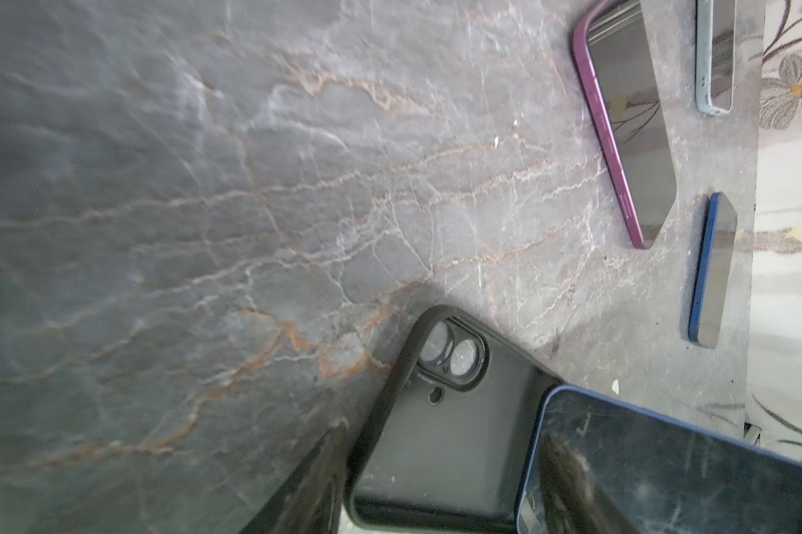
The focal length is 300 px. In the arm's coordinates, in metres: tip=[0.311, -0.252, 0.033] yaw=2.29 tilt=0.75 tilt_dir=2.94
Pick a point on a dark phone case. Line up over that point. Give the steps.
Dark phone case: pixel (437, 460)
Going straight down, the gripper lands at: (404, 414)
Offset right in the picture ≈ 0.016 m
Offset up in the picture ≈ -0.023 m
Picture right, in the arm's axes = (cos(yaw), sin(yaw)) = (cos(2.29), sin(2.29)) = (-0.659, 0.752)
Picture up, in the arm's axes = (-sin(yaw), cos(yaw)) = (-0.752, -0.659)
Move = offset right × picture right + offset up × picture up = 0.016 × (-0.659, 0.752) + (-0.023) × (-0.752, -0.659) = (0.007, 0.027) m
Target = tip + move = (0.311, -0.252) + (0.007, 0.027) = (0.318, -0.225) m
Distance to move = √(0.007² + 0.027²) = 0.028 m
Lined up before moving (within 0.02 m)? 0.028 ≥ 0.02, so no
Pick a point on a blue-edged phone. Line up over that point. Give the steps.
Blue-edged phone: pixel (719, 235)
Going straight down, the gripper lands at: (404, 414)
Offset right in the picture ≈ 0.359 m
Offset up in the picture ≈ 0.073 m
Picture right, in the arm's axes = (cos(yaw), sin(yaw)) = (cos(2.29), sin(2.29)) = (-0.659, 0.752)
Picture up, in the arm's axes = (-sin(yaw), cos(yaw)) = (-0.752, -0.659)
Move = offset right × picture right + offset up × picture up = 0.359 × (-0.659, 0.752) + 0.073 × (-0.752, -0.659) = (-0.291, 0.222) m
Target = tip + move = (0.311, -0.252) + (-0.291, 0.222) = (0.020, -0.030) m
Distance to move = √((-0.291)² + 0.222²) = 0.366 m
Lined up before moving (within 0.02 m)? 0.366 ≥ 0.02, so no
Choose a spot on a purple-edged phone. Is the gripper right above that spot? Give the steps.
Purple-edged phone: pixel (610, 40)
Going straight down, the gripper lands at: (404, 414)
Offset right in the picture ≈ 0.124 m
Offset up in the picture ≈ 0.166 m
Picture right, in the arm's axes = (cos(yaw), sin(yaw)) = (cos(2.29), sin(2.29)) = (-0.659, 0.752)
Picture up, in the arm's axes = (-sin(yaw), cos(yaw)) = (-0.752, -0.659)
Move = offset right × picture right + offset up × picture up = 0.124 × (-0.659, 0.752) + 0.166 × (-0.752, -0.659) = (-0.207, -0.016) m
Target = tip + move = (0.311, -0.252) + (-0.207, -0.016) = (0.104, -0.268) m
Distance to move = √((-0.207)² + (-0.016)²) = 0.208 m
Lined up (within 0.02 m)? 0.208 ≥ 0.02, so no
